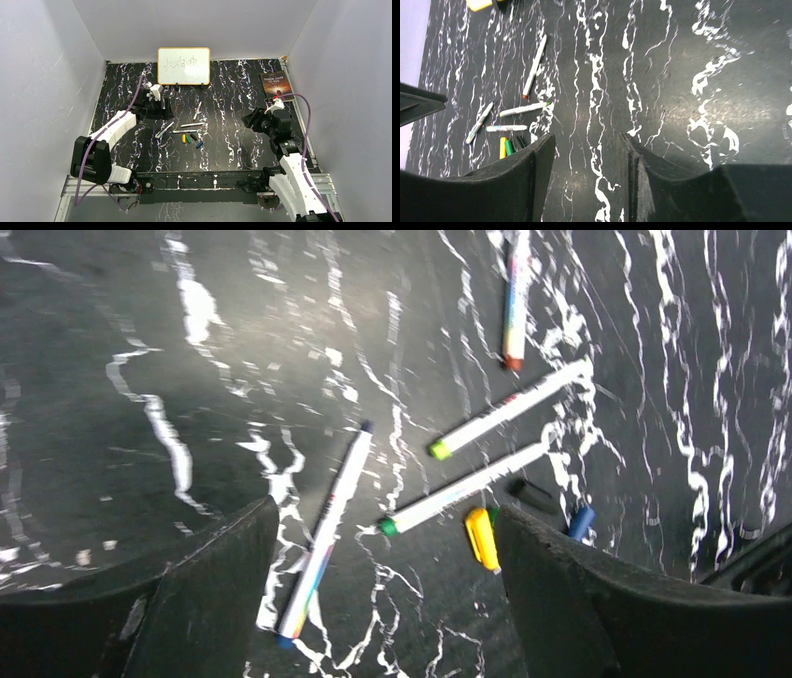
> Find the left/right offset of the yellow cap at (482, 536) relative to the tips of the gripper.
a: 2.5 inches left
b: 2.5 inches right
b
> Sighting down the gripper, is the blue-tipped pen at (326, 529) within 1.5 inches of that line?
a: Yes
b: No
b
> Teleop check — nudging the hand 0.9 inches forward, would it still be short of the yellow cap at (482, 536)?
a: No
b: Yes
b
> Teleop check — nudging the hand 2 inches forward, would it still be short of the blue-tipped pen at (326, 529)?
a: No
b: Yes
a
